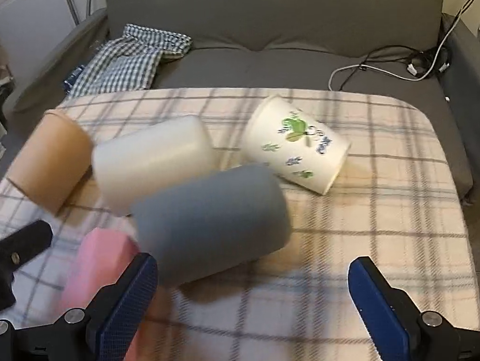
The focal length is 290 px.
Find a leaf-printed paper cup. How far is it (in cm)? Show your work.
Pixel: (299, 147)
Endpoints: (250, 119), (340, 170)
Apparent span = √((340 − 250)² + (170 − 119)²) = 103 px
Real span ≈ 8.5 cm
Depth = focal length × real span ÷ apparent span = 290 × 8.5 ÷ 103 = 23.9 cm
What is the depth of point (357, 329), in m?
0.185
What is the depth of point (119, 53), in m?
0.796
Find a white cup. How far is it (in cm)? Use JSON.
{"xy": [132, 166], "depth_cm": 22.2}
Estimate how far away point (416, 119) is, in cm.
32.1
